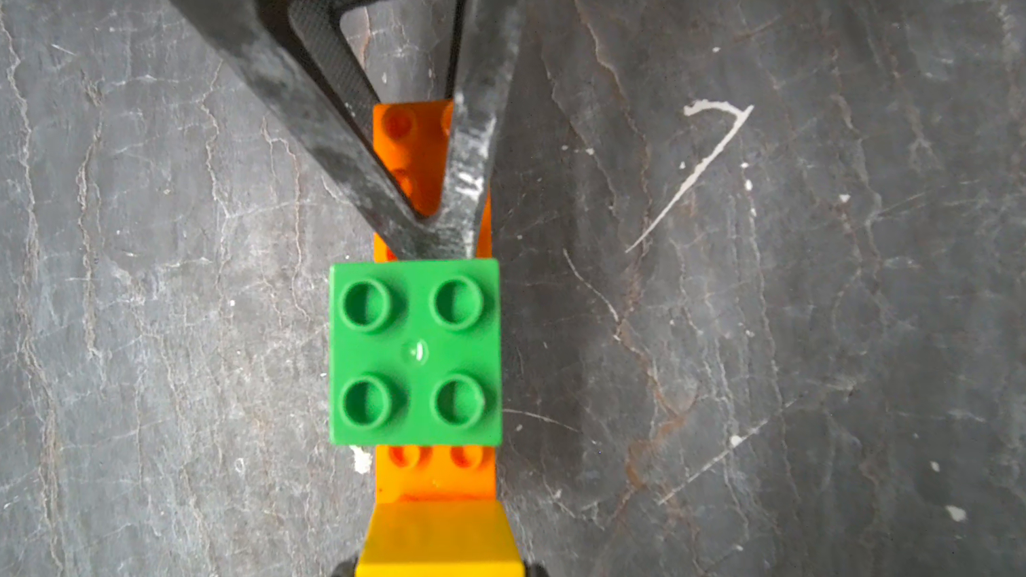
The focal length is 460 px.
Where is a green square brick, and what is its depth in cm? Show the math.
Location: (415, 313)
Edges: (330, 355), (500, 352)
Size in pixels = sqrt((500 - 330)**2 + (355 - 352)**2) = 170 px
True size ~ 3.1 cm
Depth = focal length * true size / size in pixels = 460 * 3.1 / 170 = 8.4 cm
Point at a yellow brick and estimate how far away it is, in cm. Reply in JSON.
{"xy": [438, 573], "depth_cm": 8.1}
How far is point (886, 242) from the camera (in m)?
0.168
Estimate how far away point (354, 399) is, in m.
0.084
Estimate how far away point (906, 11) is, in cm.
17.1
